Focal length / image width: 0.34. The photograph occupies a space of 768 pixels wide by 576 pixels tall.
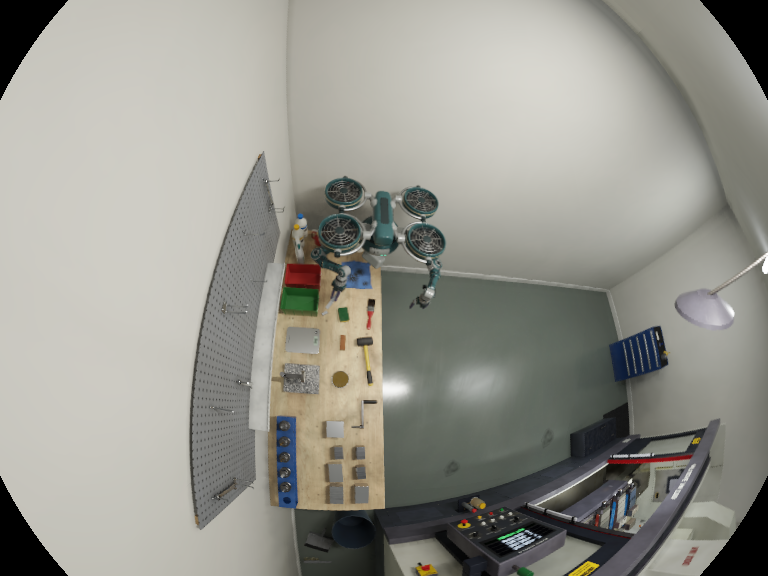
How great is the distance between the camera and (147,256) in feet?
1.200

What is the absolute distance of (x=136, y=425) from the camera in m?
0.286

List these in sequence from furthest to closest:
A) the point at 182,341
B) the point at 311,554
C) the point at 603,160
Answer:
the point at 311,554, the point at 603,160, the point at 182,341

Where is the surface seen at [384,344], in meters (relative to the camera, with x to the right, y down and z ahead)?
(0.005, 0.579, 2.598)

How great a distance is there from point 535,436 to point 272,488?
2.896m

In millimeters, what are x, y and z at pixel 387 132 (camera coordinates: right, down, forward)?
(22, -956, 1387)

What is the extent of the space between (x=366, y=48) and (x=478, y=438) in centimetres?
334.3

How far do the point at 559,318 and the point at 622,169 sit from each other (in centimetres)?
243.6

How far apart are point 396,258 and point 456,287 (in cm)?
86.8

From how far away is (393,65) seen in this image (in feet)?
3.215

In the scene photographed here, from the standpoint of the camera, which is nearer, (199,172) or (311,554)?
(199,172)

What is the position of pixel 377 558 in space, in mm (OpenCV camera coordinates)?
(-62, 2586, 1483)

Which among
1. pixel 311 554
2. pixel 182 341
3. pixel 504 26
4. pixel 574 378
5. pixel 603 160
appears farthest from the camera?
pixel 574 378

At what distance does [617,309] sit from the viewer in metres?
3.454

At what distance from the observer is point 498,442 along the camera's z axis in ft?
7.629

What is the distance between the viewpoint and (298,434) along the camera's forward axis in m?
1.328

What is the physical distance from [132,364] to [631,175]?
312.2cm

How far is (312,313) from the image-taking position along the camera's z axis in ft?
5.255

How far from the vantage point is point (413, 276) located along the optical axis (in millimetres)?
3008

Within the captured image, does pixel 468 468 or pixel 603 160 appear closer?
pixel 603 160

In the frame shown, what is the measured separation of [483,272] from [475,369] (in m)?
1.200

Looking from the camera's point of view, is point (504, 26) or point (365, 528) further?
point (365, 528)

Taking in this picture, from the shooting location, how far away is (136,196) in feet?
0.987
